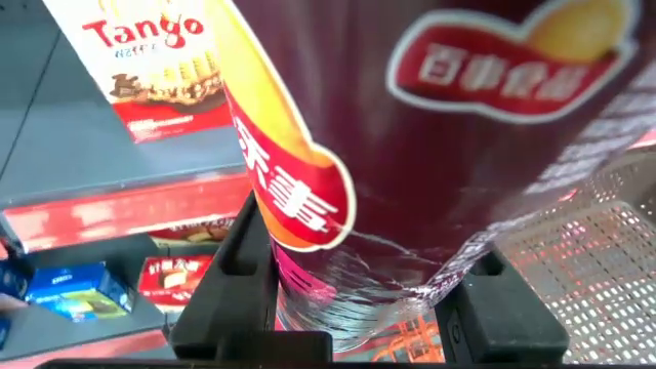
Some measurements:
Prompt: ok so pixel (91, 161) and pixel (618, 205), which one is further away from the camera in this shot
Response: pixel (618, 205)

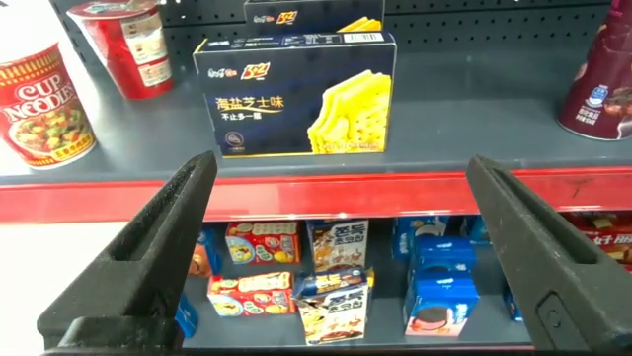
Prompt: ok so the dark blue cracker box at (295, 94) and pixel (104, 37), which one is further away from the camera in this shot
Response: pixel (104, 37)

